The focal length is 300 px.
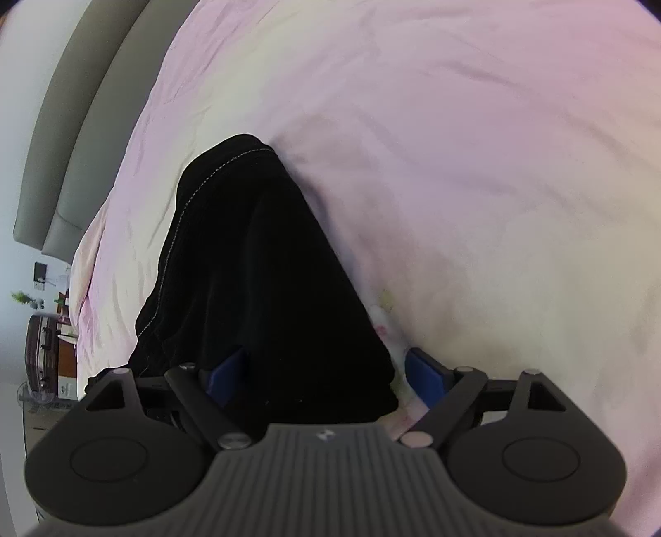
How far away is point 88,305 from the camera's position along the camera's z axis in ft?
2.726

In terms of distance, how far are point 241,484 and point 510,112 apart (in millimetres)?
202

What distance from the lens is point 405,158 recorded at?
175 millimetres

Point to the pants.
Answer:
[256,268]

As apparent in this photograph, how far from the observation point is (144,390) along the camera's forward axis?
0.074 metres

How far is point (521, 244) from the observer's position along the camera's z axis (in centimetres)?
12.9

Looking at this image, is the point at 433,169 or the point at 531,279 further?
the point at 433,169

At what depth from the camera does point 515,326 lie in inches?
4.95

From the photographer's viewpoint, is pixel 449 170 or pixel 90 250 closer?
pixel 449 170

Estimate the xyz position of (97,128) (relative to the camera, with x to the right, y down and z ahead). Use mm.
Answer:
(-776, -506, 717)

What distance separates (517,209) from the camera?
5.13 inches

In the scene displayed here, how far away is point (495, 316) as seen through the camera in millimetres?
132

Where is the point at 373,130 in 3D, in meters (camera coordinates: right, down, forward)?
(0.035, -0.102, 0.191)

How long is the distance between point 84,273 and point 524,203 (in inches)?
44.47

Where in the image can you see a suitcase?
(41, 355)

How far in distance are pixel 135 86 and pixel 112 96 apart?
9.6 cm

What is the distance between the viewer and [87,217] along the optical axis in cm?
94.8

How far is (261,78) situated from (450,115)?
0.242 metres

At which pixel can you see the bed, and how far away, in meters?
(454,145), 0.154 meters

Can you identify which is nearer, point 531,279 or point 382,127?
point 531,279
